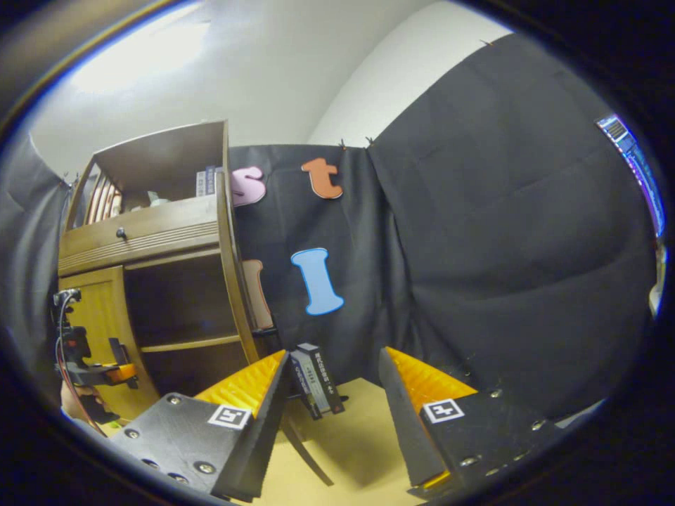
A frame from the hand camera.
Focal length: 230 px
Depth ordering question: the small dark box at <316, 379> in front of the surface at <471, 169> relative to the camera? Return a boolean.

true

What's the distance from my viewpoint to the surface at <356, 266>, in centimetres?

101.7 cm

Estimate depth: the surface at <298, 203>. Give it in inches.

41.8 in

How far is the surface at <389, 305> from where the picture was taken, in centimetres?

98.6 cm

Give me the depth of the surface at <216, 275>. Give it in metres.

0.749 m

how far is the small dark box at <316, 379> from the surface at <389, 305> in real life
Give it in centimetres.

55.6 cm

